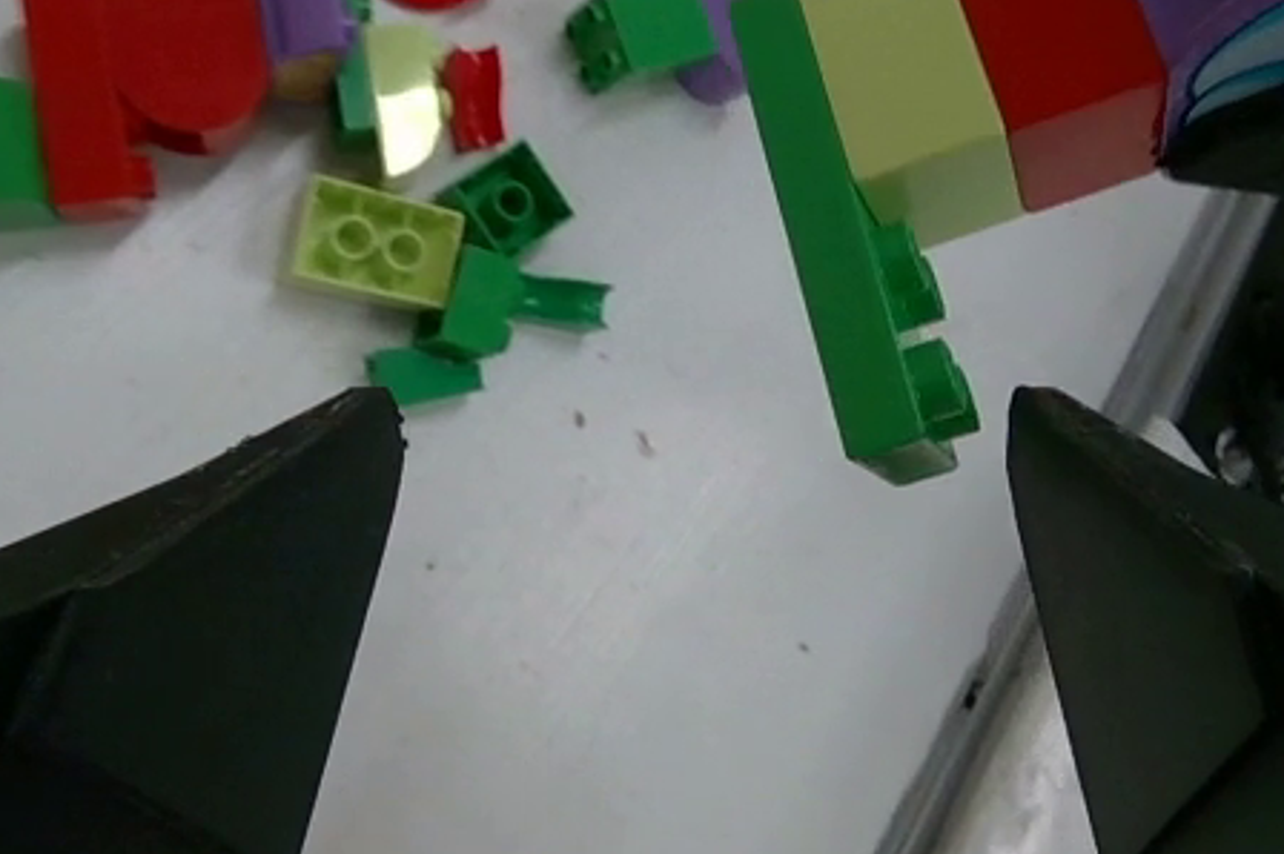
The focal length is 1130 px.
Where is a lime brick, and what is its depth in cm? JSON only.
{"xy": [887, 21], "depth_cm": 13.5}
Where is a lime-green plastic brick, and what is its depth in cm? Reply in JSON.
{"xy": [371, 245], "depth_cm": 34.2}
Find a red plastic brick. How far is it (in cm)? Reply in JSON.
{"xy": [1064, 44], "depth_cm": 12.9}
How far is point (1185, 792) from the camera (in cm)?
9.0
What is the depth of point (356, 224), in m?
0.34
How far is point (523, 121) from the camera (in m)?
0.40
